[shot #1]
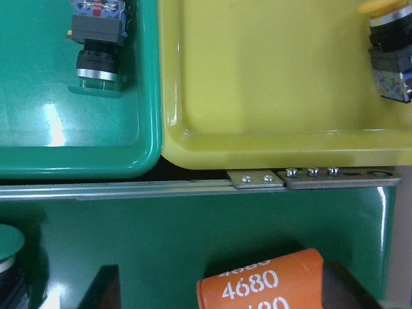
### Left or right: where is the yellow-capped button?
right

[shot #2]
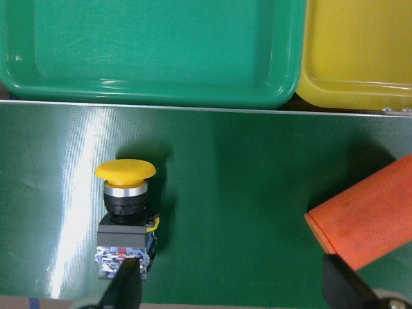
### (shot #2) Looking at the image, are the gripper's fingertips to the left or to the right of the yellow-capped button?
right

